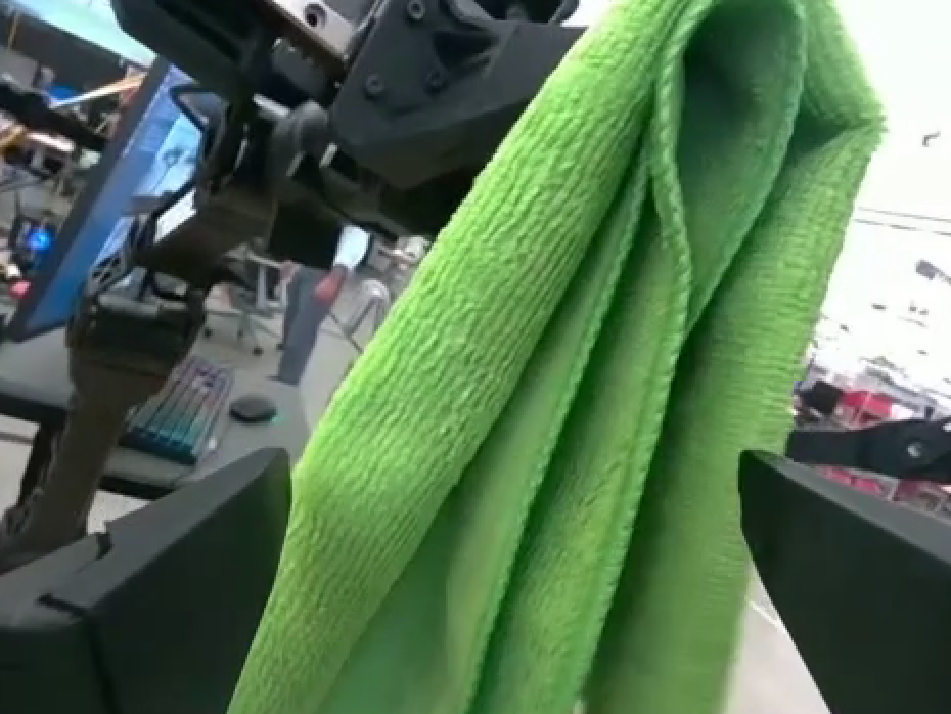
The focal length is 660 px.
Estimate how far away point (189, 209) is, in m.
0.380
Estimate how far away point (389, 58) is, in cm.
17.0
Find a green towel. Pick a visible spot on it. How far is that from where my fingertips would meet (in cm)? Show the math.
Where the fingertips would meet: pixel (517, 478), depth: about 11.0 cm
Green towel: pixel (620, 354), depth: about 11.9 cm
Forward = object depth - fingertip depth = 11.9 - 11.0 = 0.9 cm
Right of the fingertips: about 2.0 cm
Down from the fingertips: about -2.0 cm
Total distance = sqrt(forward^2 + right^2 + down^2) = sqrt(0.9^2 + 2.0^2 + (-2.0)^2) = 3.0 cm
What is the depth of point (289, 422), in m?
1.330
